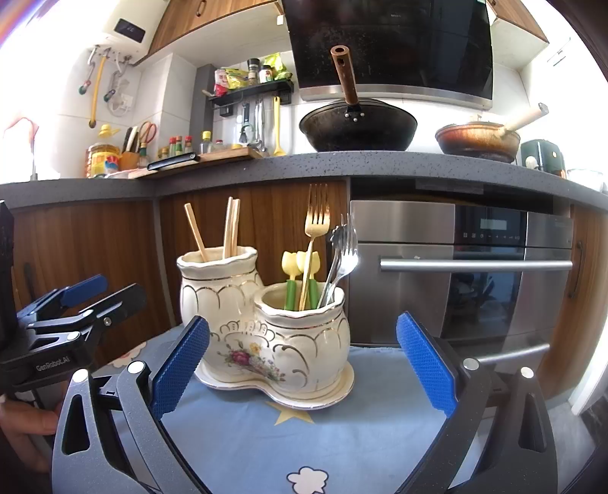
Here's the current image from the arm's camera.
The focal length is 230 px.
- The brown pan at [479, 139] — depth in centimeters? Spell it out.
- forty-seven centimetres
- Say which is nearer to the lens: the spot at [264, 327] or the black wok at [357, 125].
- the spot at [264, 327]
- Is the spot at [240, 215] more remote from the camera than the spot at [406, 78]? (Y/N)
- N
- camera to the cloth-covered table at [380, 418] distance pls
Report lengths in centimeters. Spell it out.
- eighteen centimetres
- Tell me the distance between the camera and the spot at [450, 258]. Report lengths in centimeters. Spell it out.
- thirty-eight centimetres
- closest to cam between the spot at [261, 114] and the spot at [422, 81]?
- the spot at [422, 81]
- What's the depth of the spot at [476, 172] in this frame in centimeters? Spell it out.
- thirty-one centimetres
